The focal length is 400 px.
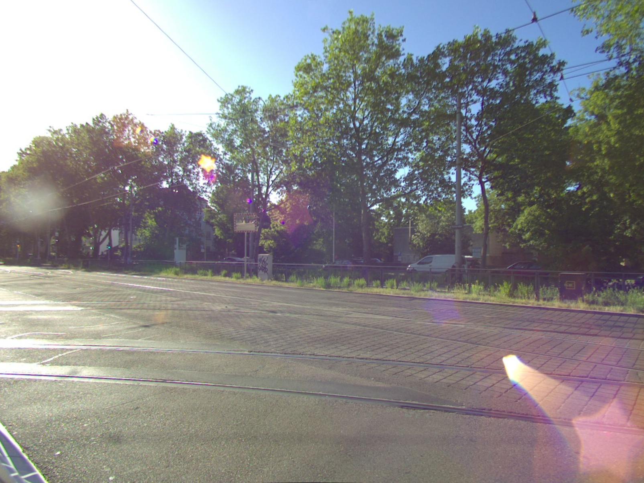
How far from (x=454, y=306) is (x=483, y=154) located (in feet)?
51.9

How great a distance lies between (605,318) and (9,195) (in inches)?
2765

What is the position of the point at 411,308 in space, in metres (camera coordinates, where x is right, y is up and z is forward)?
(2.46, -1.78, 11.09)

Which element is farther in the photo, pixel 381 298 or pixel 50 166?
pixel 50 166

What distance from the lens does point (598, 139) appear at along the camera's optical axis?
2956 cm

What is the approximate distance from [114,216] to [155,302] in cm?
4498

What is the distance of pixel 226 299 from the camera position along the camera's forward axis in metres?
13.5

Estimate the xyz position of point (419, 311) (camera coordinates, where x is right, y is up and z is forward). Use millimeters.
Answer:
(2538, -1784, 10520)

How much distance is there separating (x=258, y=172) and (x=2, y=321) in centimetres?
3224

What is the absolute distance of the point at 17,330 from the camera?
782 cm

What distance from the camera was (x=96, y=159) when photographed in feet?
162

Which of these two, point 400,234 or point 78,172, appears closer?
point 78,172

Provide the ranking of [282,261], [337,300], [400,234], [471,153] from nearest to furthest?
[337,300]
[471,153]
[282,261]
[400,234]

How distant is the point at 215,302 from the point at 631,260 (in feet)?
64.2

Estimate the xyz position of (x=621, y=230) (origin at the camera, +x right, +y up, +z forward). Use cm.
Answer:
(1396, 52, 1898)

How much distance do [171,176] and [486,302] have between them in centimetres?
4416

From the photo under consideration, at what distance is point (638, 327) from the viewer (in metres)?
8.48

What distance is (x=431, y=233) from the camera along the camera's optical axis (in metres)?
44.8

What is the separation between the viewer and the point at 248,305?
11.8 metres

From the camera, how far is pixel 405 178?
29.6 m

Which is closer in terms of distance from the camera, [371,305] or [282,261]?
[371,305]

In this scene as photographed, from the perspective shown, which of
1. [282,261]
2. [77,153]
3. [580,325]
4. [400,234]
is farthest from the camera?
[400,234]

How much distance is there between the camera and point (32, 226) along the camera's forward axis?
253 ft
